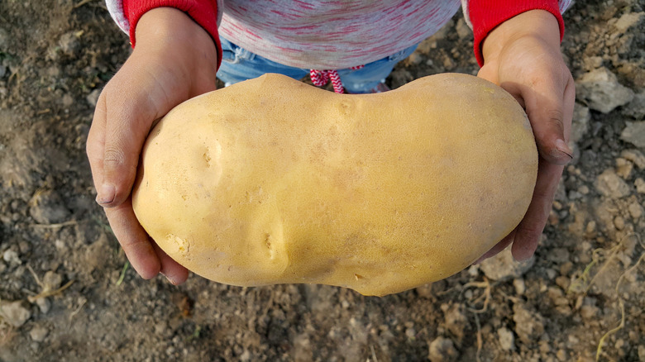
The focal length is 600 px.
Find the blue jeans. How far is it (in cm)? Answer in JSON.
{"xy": [262, 65], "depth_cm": 49.0}
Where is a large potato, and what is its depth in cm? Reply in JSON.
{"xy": [337, 180], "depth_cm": 34.1}
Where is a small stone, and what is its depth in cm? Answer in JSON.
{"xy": [602, 90], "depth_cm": 60.0}
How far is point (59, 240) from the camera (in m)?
0.591
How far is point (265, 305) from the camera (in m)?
0.576
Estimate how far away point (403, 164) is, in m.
0.338
